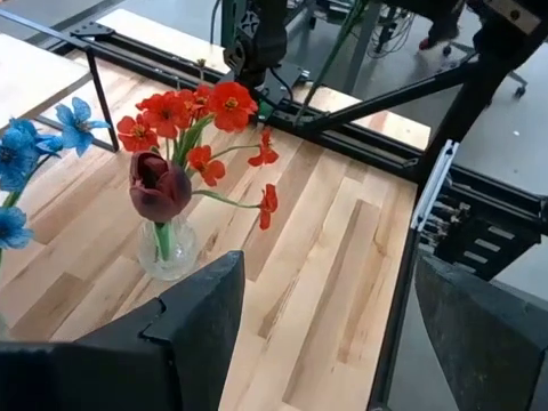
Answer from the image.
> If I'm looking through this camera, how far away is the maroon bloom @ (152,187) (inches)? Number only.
8.2
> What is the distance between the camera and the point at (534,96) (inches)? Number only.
105.9
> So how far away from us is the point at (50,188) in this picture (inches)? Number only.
21.9
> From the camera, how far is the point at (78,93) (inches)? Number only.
27.1
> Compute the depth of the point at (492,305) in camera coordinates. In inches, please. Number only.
2.8
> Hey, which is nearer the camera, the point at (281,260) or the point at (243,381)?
point at (243,381)
